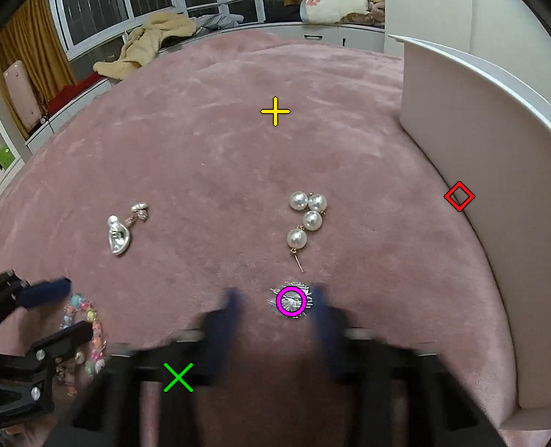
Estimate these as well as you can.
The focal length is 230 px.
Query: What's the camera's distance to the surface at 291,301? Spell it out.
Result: Four inches.
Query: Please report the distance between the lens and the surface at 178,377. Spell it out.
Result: Two inches.
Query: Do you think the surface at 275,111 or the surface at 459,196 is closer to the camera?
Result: The surface at 459,196.
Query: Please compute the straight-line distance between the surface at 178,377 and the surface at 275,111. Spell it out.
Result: Nine inches.
